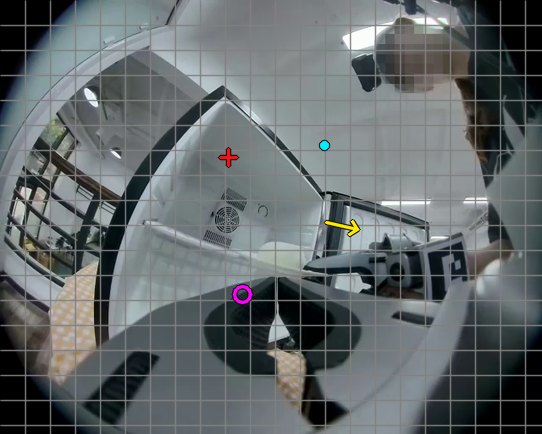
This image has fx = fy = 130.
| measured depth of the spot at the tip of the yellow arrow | 33.1 cm |
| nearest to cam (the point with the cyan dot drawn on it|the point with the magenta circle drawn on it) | the point with the magenta circle drawn on it |
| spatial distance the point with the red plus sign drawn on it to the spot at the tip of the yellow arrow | 41.3 cm |
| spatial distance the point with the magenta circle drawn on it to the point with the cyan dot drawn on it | 319.4 cm |
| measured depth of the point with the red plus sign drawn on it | 31.3 cm |
